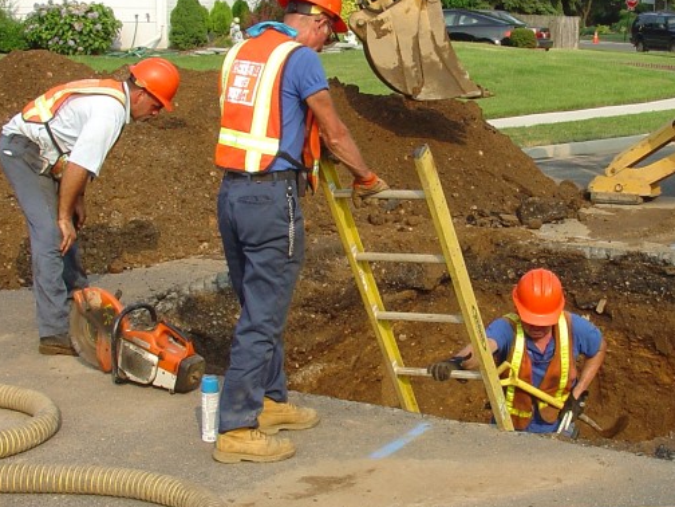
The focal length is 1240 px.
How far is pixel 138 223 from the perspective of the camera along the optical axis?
981 centimetres

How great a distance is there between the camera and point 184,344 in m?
6.53

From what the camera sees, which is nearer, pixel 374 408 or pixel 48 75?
pixel 374 408

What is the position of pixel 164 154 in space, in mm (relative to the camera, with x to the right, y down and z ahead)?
(-1492, -857, 10891)

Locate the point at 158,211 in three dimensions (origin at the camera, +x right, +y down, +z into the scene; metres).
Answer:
(-1.42, -0.34, 10.06)

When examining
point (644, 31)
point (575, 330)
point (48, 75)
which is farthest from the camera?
point (644, 31)

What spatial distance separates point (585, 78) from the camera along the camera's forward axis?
26.6 metres

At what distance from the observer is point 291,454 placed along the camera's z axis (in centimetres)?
556

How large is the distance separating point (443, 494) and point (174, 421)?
1.59 metres

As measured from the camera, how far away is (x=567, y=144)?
1693 cm

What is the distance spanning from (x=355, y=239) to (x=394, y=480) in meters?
1.62

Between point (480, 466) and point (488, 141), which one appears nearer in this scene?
point (480, 466)

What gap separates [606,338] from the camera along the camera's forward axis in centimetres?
946

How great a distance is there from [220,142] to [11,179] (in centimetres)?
193

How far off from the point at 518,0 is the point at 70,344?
1695 inches

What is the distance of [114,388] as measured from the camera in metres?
6.58

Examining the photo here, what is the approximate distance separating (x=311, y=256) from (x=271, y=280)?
12.9 ft

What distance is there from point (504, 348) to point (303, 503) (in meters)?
2.06

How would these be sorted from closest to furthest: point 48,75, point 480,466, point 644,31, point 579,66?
point 480,466, point 48,75, point 579,66, point 644,31

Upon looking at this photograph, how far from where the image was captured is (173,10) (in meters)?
28.0

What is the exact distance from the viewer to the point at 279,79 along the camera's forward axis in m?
5.44

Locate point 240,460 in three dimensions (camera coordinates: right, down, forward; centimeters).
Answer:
(-42, 90, 553)

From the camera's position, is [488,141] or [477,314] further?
[488,141]
